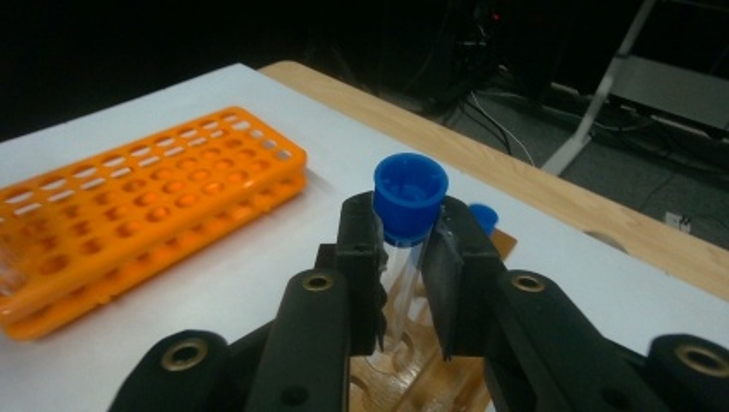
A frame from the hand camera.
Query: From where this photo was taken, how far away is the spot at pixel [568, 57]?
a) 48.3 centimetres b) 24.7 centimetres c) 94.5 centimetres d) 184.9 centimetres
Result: d
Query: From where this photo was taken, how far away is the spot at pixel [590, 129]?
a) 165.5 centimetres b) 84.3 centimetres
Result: a
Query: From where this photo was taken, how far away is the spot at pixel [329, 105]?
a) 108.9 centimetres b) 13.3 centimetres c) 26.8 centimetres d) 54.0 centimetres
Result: d
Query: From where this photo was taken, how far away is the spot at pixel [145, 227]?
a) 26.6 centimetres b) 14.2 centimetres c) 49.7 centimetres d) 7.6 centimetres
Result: a
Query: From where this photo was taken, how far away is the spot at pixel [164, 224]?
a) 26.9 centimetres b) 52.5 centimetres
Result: a
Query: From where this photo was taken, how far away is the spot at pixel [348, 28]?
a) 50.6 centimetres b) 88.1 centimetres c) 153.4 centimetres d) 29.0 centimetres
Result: c
